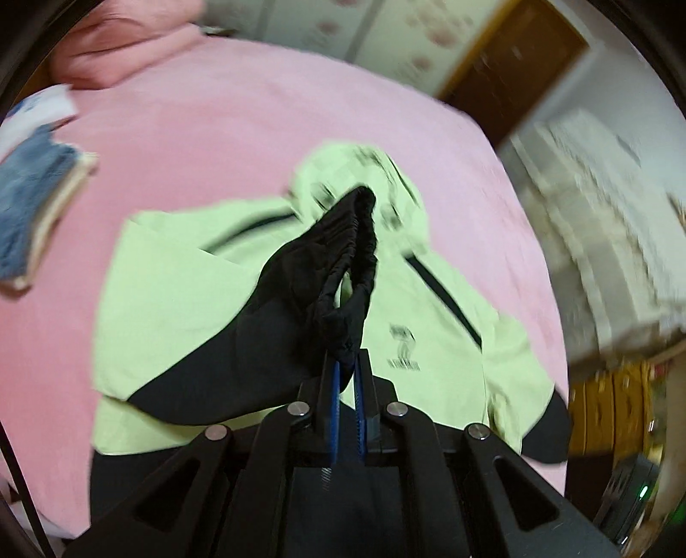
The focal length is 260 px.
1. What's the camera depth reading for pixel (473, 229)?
53.1 centimetres.
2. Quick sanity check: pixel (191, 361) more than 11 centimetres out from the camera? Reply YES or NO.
YES.
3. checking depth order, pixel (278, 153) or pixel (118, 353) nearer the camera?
Pixel (118, 353).
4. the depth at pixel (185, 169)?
34.5 centimetres.
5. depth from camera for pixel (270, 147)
43.1 centimetres.
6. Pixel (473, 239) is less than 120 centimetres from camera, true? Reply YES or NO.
YES.
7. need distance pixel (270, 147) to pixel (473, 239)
45.2 centimetres.
